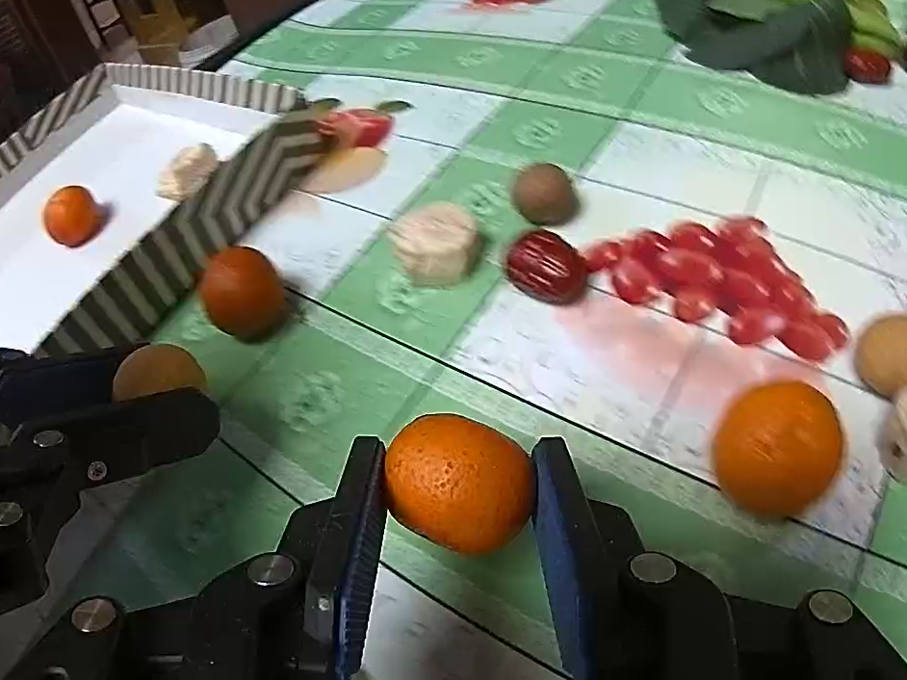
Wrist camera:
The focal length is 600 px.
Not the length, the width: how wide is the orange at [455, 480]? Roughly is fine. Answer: About 3 cm, judging by the image.
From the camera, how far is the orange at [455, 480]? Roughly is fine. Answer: Somewhere near 10 cm.
